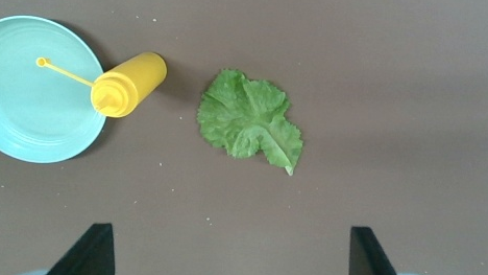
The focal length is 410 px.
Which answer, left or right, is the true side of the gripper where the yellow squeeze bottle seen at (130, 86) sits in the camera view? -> left
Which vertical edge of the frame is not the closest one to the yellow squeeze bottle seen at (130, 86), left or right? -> right
